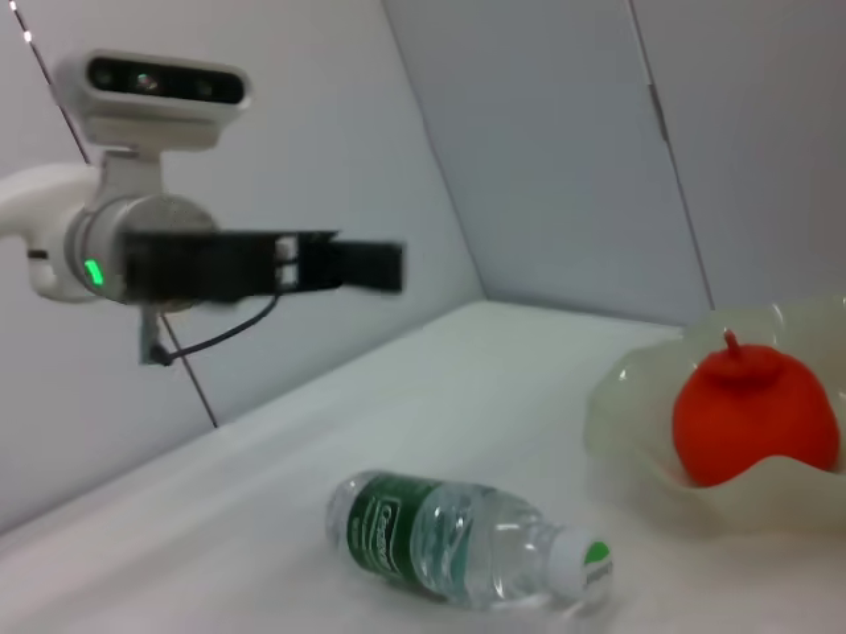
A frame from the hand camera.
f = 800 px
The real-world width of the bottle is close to 62 mm.
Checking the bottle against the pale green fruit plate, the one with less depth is the bottle.
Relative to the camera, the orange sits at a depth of 424 mm.
